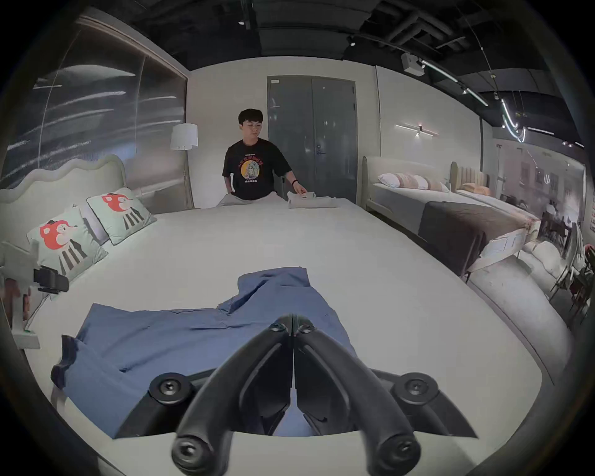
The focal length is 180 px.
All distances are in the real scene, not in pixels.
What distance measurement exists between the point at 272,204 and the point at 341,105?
7.788 ft

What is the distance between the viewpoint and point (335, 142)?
2.523 meters

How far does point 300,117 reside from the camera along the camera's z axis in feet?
7.617

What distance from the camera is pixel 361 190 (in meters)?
2.876

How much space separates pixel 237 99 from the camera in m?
2.090

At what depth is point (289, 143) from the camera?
2.482m

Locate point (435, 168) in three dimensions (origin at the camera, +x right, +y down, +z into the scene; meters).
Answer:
(2.740, -1.398, 2.622)

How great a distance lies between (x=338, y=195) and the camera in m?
2.893

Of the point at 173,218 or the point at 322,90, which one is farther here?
the point at 322,90

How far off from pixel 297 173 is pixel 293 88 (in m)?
1.444

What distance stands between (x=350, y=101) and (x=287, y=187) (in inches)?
86.36

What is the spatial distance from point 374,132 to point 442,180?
5.967 ft

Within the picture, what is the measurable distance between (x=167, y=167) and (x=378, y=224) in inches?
100.35

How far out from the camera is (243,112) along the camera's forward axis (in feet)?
3.733

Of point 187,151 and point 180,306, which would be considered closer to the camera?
point 180,306

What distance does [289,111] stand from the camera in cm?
227.3

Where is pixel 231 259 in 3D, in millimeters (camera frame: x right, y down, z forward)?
(-200, 64, 512)

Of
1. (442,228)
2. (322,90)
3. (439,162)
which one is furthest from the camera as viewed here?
(439,162)

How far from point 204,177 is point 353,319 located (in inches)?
115.71

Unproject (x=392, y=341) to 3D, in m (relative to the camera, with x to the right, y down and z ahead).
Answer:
(0.164, 0.177, 0.241)

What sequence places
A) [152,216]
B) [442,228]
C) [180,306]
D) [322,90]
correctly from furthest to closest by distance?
[322,90]
[442,228]
[152,216]
[180,306]

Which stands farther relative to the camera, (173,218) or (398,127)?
(398,127)

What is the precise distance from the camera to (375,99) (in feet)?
7.235
